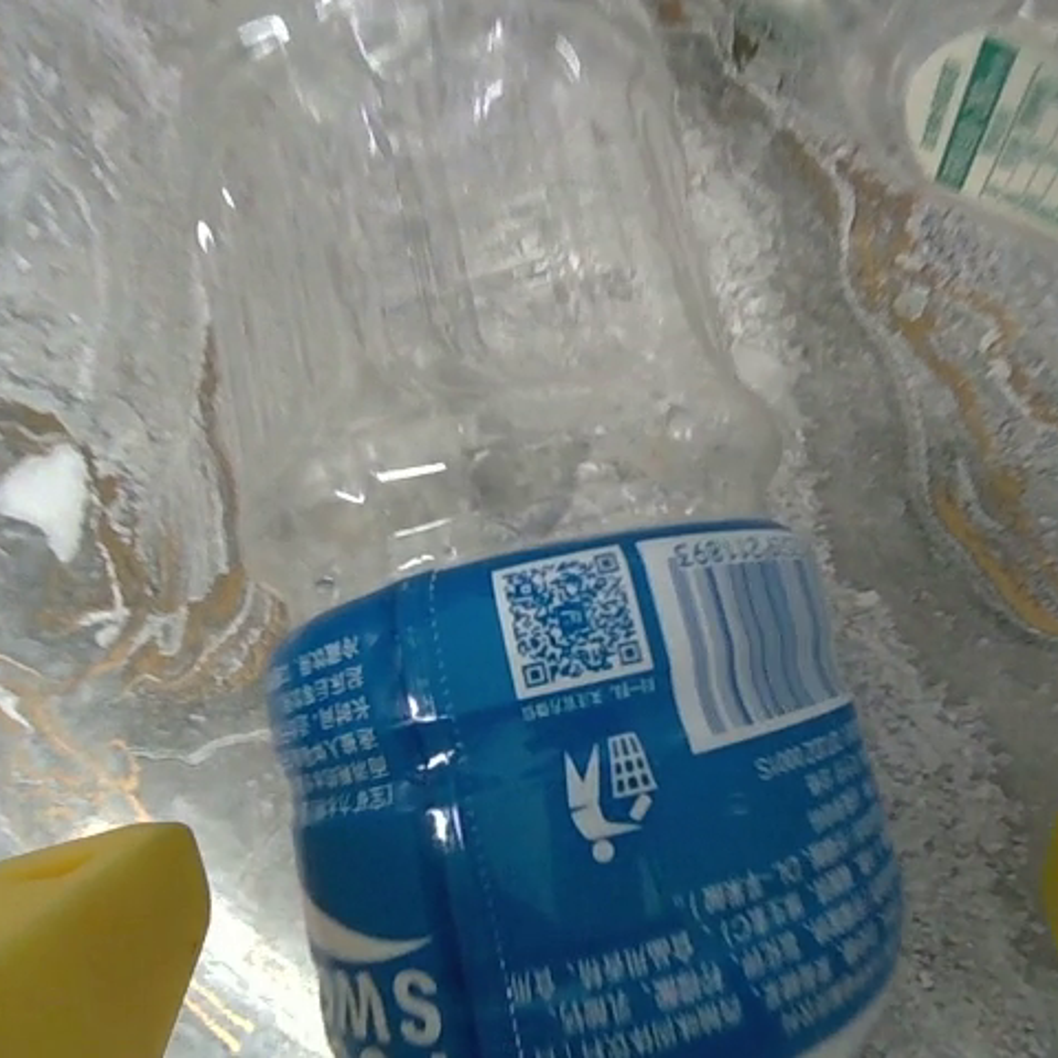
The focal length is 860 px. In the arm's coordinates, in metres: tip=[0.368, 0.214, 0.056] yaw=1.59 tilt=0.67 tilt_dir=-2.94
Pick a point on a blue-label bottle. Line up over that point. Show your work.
Blue-label bottle: at (587, 772)
Going straight down, the gripper lands at: (623, 855)
Gap right in the picture ≈ 0.001 m
Gap up in the picture ≈ 0.010 m
Picture right, in the arm's axes = (cos(yaw), sin(yaw)) = (cos(1.59), sin(1.59)) = (-0.019, 1.000)
Picture up, in the arm's axes = (-sin(yaw), cos(yaw)) = (-1.000, -0.019)
Move = gap right · picture right + gap up · picture up = 0.001 · (-0.019, 1.000) + 0.010 · (-1.000, -0.019) = (-0.010, 0.001) m
Goal = tip + move = (0.368, 0.214) + (-0.010, 0.001) = (0.358, 0.215) m
Length of the move = √((-0.010)² + 0.001²) = 0.010 m
Lined up already (within 0.02 m)? 0.010 < 0.02, so yes
